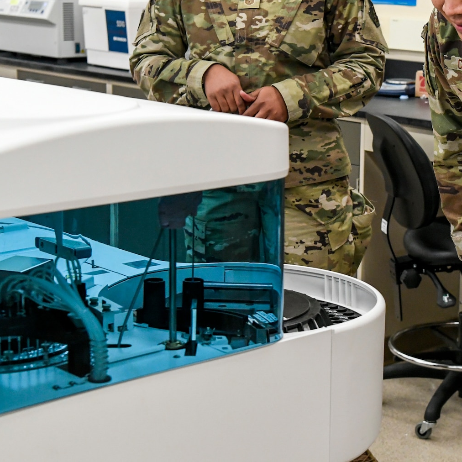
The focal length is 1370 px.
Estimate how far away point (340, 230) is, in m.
3.088
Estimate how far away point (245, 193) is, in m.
2.164
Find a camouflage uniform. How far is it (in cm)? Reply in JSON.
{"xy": [286, 53], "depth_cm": 302.5}
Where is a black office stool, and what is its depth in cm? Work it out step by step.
Pixel: (429, 262)
Opposite edges: (391, 119), (459, 396)
Apparent span = √((459 − 391)² + (396 − 119)²) = 285 px
Real span ≈ 81.5 cm
Depth = focal length × real span / apparent span = 1370 × 81.5 / 285 = 391.8 cm
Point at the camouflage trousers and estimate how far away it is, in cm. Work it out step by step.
Pixel: (327, 225)
Opposite edges: (301, 185), (355, 272)
Apparent span = √((355 − 301)² + (272 − 185)²) = 102 px
Real span ≈ 23.0 cm
Depth = focal length × real span / apparent span = 1370 × 23.0 / 102 = 308.9 cm
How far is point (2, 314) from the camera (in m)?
1.984
